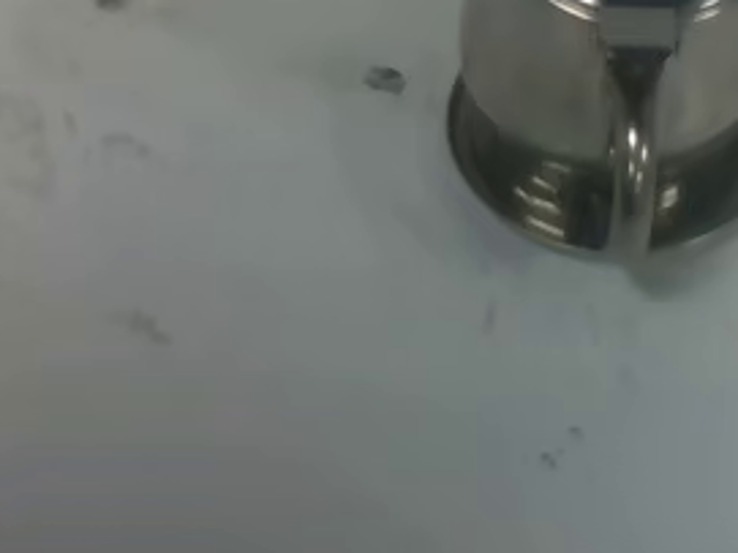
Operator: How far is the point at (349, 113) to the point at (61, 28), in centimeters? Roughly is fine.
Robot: About 9 centimeters
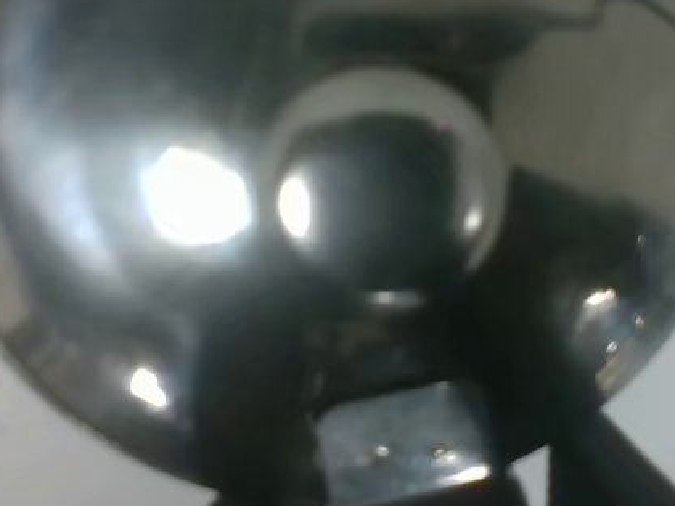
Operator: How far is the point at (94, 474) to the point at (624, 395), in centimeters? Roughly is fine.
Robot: About 11 centimeters
